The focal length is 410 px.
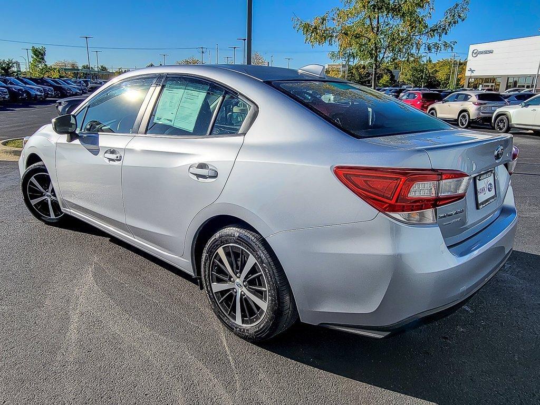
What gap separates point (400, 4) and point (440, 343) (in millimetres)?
12887

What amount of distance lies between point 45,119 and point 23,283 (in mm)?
16608

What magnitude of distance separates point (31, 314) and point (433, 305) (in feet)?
8.47

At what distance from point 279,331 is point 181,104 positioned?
1720 mm

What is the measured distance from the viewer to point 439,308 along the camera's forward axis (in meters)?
2.07

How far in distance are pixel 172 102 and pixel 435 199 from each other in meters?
2.00

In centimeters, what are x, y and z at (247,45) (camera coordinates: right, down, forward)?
(-47, -333, 872)

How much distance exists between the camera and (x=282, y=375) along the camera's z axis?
2.31m

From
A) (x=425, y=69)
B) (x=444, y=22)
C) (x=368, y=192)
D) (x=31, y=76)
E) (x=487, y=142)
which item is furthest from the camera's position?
(x=31, y=76)

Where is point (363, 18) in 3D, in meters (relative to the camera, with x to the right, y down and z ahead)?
(3.04, -5.98, 13.38)

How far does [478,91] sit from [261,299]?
60.9 feet

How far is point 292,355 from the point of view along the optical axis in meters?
2.49

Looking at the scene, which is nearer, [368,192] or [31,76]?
[368,192]

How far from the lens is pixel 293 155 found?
219 centimetres

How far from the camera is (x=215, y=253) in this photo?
2596 millimetres

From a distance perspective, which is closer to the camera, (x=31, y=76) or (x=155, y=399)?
(x=155, y=399)

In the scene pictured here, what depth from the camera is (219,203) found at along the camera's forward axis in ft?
8.02

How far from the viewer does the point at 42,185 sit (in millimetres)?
4363

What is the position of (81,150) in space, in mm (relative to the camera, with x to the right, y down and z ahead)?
(-1638, -451, 3586)

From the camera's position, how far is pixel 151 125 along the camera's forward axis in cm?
310

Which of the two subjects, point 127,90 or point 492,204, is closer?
point 492,204

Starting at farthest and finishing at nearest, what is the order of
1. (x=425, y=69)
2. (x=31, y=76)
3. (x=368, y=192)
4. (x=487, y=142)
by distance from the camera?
(x=31, y=76), (x=425, y=69), (x=487, y=142), (x=368, y=192)

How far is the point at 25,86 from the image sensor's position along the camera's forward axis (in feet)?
101
